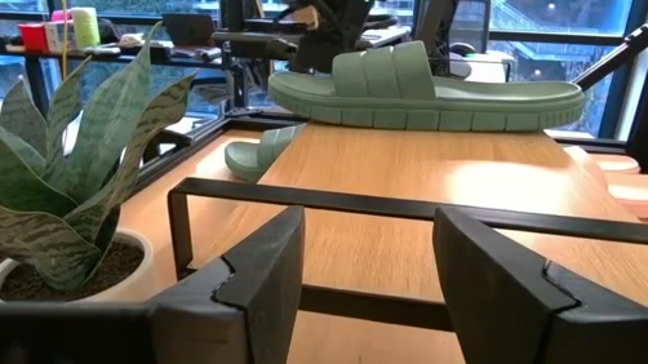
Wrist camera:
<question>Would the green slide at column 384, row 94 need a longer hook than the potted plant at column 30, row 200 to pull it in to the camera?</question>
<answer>yes</answer>
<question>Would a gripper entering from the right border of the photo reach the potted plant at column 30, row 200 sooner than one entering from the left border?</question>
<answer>no</answer>
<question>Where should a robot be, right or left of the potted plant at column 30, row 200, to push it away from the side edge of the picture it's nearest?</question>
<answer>left</answer>
